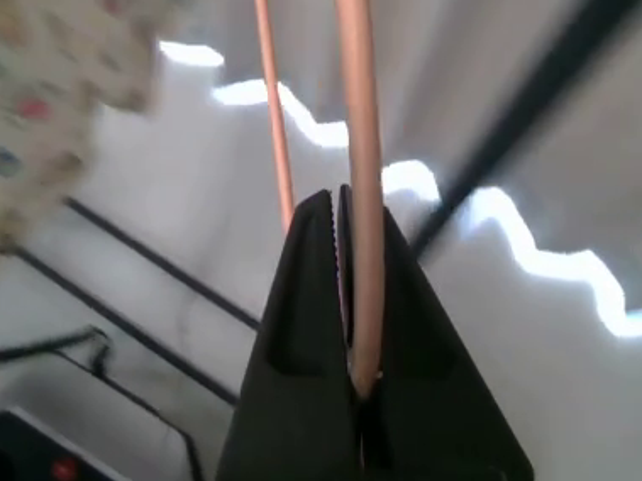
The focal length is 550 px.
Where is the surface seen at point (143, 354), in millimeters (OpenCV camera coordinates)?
(-359, 231, 1094)

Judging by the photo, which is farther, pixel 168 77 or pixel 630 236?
pixel 168 77

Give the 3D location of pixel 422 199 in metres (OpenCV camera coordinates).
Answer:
(0.221, -0.091, 1.208)

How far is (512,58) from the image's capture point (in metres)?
0.84

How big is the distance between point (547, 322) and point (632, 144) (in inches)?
18.78

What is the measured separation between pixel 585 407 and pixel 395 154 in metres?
0.65

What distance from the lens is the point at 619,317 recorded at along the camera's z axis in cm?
121.0

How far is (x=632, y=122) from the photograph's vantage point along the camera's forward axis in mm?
812

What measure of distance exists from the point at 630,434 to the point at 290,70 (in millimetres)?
1026

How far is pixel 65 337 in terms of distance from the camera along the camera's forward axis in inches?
41.39

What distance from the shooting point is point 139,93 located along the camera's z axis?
0.57 metres

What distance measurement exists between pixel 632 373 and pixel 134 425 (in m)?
1.00

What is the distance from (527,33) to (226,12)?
59.7 cm

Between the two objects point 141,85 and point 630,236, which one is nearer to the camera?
point 141,85

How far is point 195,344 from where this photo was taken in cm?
111.7

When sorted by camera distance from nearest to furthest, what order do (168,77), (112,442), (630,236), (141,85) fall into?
1. (141,85)
2. (112,442)
3. (630,236)
4. (168,77)

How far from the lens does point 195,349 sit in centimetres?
111.3

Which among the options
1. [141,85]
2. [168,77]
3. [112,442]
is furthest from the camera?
[168,77]

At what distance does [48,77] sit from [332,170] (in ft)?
2.77

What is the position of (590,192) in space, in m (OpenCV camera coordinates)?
(0.473, -0.085, 0.979)

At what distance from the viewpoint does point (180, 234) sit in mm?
1189

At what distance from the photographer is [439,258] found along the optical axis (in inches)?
47.89
